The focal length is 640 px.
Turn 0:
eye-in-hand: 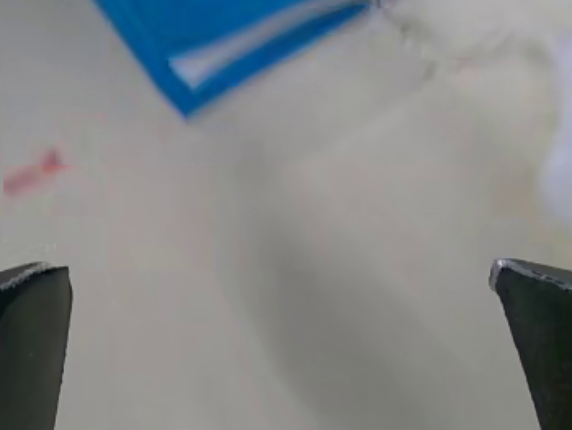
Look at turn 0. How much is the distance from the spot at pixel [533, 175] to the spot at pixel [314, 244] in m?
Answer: 0.062
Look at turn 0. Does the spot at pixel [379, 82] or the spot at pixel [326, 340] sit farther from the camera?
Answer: spot at pixel [379, 82]
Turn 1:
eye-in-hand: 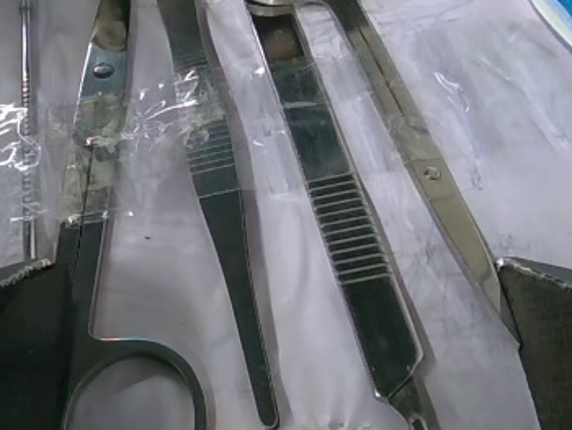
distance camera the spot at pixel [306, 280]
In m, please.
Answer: 0.105
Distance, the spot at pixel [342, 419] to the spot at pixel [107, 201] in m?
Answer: 0.053
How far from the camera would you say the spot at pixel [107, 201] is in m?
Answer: 0.110
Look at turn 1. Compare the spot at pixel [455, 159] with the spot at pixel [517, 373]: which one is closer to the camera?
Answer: spot at pixel [517, 373]
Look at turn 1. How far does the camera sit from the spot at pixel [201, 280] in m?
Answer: 0.103
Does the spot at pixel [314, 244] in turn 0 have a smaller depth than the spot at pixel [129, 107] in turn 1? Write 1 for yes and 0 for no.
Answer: 0
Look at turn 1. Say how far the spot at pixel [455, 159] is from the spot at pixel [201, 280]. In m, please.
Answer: 0.051
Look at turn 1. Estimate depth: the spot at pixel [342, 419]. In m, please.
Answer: 0.091
